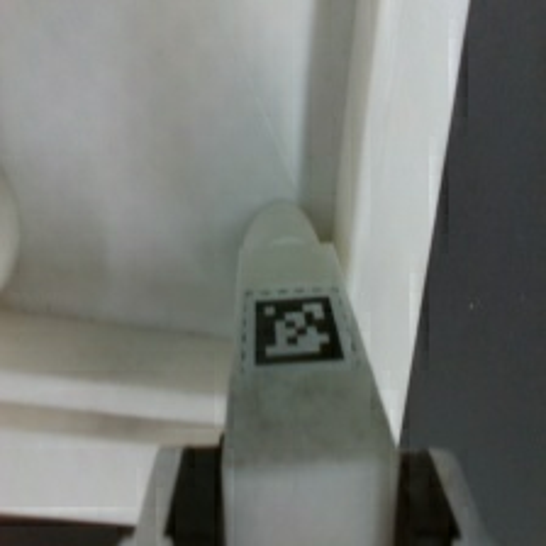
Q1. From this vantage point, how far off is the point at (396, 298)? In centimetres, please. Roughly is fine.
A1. Roughly 13 cm.

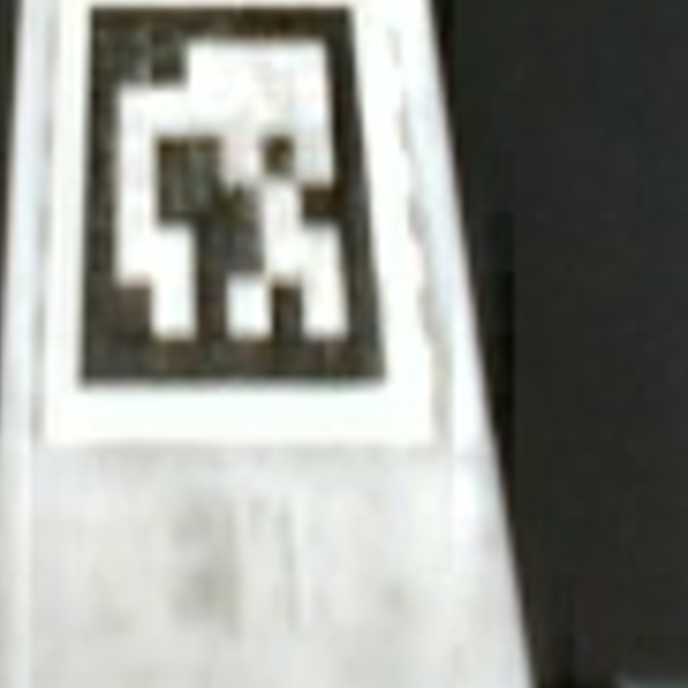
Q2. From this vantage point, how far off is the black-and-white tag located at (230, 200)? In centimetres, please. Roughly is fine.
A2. Roughly 8 cm.

